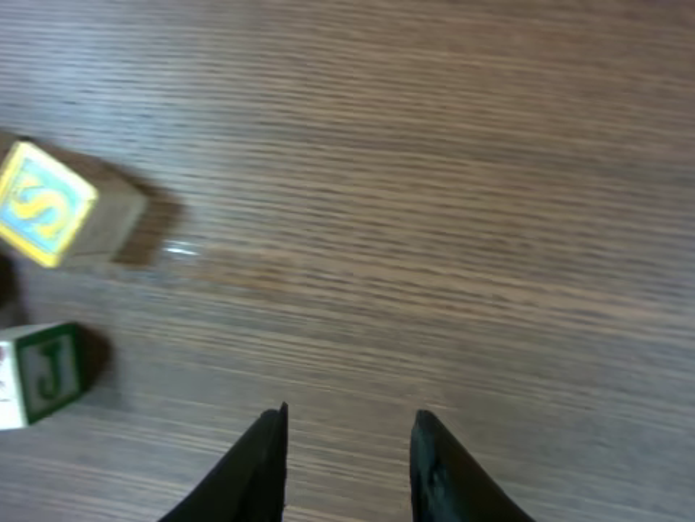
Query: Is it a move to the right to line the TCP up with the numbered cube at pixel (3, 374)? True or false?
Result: False.
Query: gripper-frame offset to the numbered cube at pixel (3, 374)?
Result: 11.1 centimeters to the left, 2.4 centimeters down and 4.8 centimeters forward.
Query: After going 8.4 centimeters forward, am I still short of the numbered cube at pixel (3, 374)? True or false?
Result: False.
